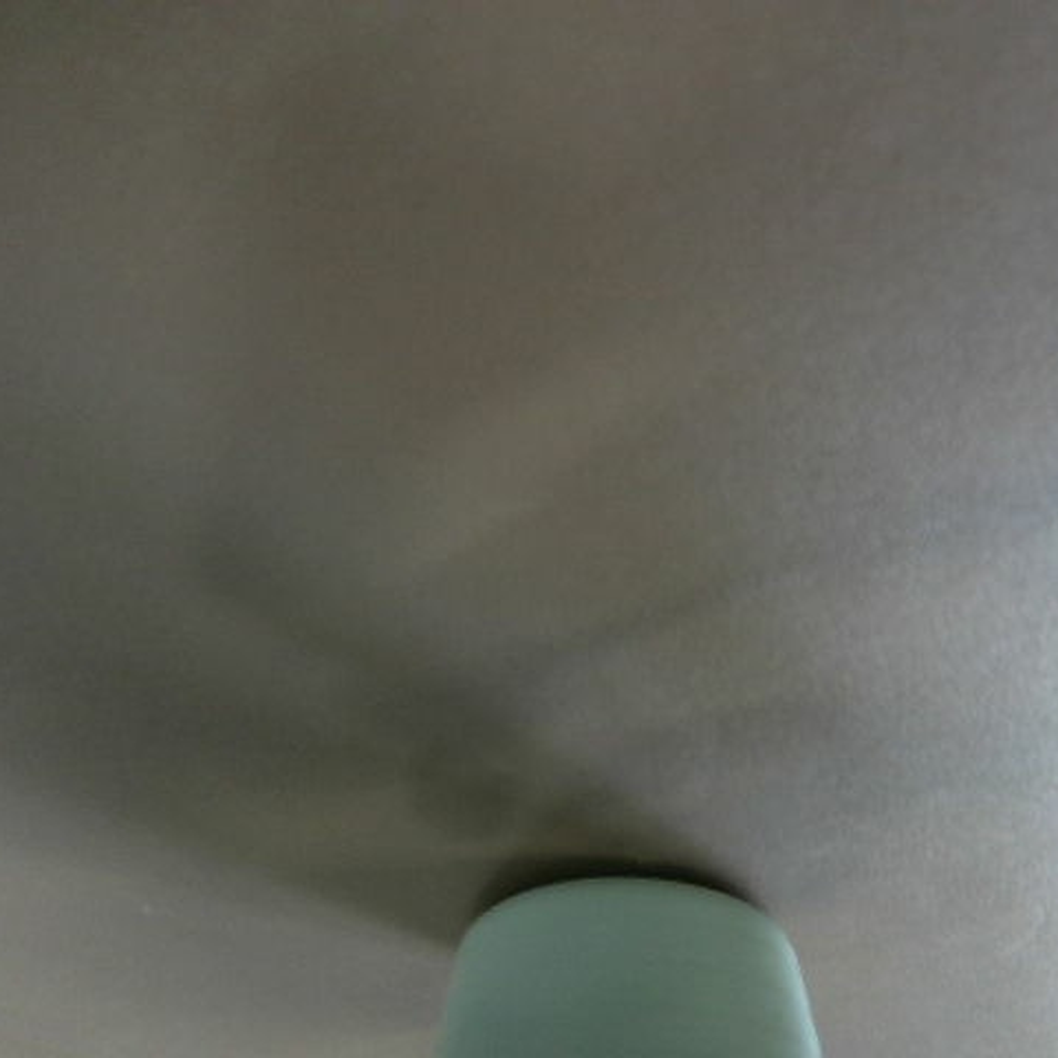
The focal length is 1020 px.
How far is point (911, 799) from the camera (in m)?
0.142
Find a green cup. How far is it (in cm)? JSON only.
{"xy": [600, 968], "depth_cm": 14.6}
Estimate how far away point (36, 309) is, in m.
0.088
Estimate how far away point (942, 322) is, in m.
0.086
